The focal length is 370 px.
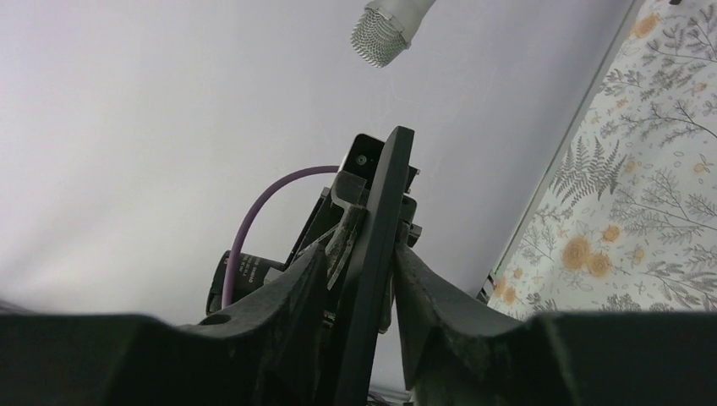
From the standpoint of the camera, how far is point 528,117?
0.62 metres

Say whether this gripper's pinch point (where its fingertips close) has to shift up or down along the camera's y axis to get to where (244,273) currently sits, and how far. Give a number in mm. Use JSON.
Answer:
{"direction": "down", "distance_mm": 33}

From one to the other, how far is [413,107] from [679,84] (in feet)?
1.11

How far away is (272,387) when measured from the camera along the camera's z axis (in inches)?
2.74

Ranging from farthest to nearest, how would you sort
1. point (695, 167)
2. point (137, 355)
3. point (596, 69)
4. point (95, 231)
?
point (95, 231), point (596, 69), point (695, 167), point (137, 355)

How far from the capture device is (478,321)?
72mm

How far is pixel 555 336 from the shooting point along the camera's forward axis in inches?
1.35

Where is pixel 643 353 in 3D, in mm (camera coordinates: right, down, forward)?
(24, 13, 31)

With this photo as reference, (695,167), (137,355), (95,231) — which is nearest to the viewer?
(137,355)

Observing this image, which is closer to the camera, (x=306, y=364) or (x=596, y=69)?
(x=306, y=364)

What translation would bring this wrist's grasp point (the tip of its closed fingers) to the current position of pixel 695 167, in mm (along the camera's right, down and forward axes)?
(321, -57, 198)

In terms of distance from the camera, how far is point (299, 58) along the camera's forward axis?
574mm

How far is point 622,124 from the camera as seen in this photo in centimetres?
44.9

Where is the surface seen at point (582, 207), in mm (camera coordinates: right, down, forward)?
(289, 1, 474)

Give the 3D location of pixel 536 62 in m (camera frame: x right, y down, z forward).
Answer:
(0.283, -0.235, 0.588)

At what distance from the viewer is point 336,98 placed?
59.8cm

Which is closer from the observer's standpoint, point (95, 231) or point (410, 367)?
point (410, 367)

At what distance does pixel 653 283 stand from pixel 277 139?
21.18 inches

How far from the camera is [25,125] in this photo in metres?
0.60

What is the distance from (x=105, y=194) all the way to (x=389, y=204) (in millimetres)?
689

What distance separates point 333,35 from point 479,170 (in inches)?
13.19

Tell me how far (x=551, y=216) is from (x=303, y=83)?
43.0 centimetres

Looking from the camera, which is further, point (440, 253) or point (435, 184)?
point (440, 253)

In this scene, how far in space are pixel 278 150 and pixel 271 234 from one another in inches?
6.32

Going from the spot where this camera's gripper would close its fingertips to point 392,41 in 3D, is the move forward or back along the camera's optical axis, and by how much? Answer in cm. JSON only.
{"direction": "forward", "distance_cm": 14.6}

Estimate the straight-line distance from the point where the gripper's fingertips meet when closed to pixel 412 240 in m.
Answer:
0.13

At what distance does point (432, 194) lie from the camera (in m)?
0.67
